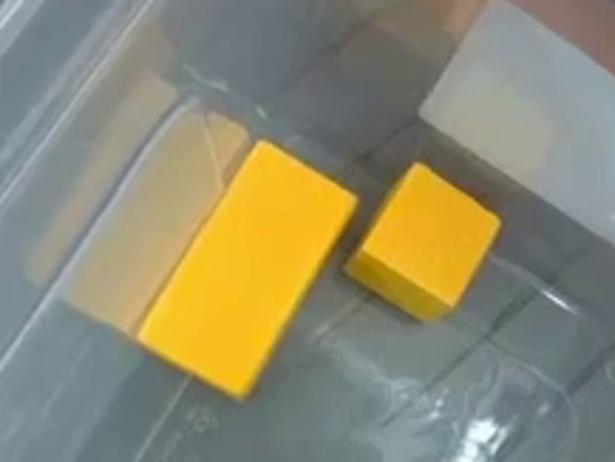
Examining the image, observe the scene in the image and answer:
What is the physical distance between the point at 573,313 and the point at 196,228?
0.120m

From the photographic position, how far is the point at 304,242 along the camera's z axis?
247mm

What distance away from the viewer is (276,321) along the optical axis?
24.3 cm

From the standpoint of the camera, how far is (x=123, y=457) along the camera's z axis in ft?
0.867

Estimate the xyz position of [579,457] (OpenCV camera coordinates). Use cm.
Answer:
(8.7, 7.3, 28.1)

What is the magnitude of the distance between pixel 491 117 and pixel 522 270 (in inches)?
2.81

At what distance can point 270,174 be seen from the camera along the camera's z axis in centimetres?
24.9

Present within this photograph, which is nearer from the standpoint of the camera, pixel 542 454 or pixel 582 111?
pixel 582 111

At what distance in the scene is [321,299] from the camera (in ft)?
0.915

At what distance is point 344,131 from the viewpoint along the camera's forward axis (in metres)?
0.287

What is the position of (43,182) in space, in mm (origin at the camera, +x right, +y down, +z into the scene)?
(-37, -6, 150)

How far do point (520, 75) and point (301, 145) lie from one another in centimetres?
8.7

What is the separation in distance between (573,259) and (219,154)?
11.4 centimetres

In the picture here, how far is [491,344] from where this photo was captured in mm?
284

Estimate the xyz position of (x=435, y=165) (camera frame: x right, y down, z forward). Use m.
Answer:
(0.040, -0.020, 0.290)

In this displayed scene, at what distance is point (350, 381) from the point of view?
10.86 inches

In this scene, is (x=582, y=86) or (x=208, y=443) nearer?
(x=582, y=86)

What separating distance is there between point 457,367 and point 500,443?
1.10 inches

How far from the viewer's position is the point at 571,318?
0.949 ft
